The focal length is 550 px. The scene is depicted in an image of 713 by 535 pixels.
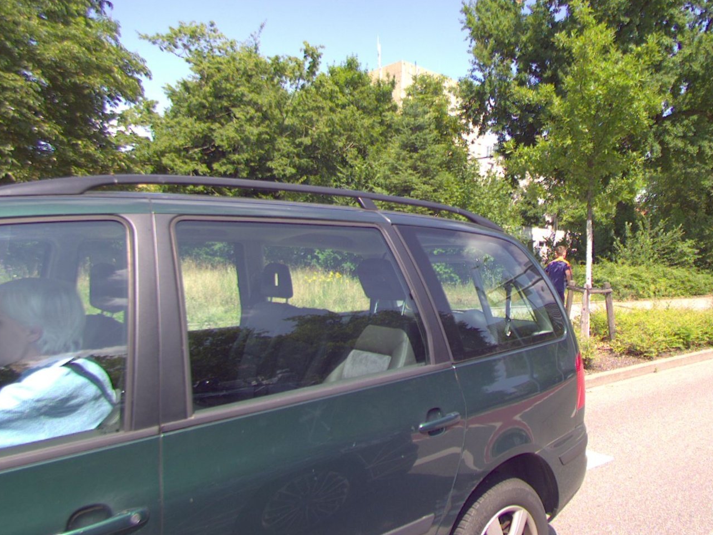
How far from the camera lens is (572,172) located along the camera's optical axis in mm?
8632

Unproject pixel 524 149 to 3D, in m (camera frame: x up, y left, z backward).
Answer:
(1.77, -2.63, -8.41)

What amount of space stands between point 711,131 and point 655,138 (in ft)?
9.74

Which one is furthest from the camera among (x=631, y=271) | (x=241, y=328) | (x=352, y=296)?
(x=631, y=271)

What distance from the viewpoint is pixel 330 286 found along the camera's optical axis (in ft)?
6.14

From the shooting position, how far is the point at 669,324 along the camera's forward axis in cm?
895

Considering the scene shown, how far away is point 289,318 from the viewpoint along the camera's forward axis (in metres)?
3.41

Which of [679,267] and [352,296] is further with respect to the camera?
[679,267]

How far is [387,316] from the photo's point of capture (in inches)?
143

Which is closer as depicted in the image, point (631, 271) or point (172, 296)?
point (172, 296)

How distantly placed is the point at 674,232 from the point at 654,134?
4.19m

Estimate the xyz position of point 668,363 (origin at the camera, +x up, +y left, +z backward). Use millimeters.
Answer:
(-1416, -4803, -8112)

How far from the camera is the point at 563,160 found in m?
8.50

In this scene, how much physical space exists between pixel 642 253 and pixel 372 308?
21.2 meters

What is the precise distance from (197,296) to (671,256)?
1002 inches

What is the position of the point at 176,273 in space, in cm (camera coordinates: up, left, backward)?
(-2, 53, -168)

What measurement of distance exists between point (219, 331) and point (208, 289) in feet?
5.22

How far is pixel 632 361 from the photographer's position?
8.00 meters

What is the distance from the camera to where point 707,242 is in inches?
942

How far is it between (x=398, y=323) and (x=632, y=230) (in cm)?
2461

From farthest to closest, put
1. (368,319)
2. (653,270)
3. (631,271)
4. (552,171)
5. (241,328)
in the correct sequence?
(653,270)
(631,271)
(552,171)
(368,319)
(241,328)

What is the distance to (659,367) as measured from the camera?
790 cm
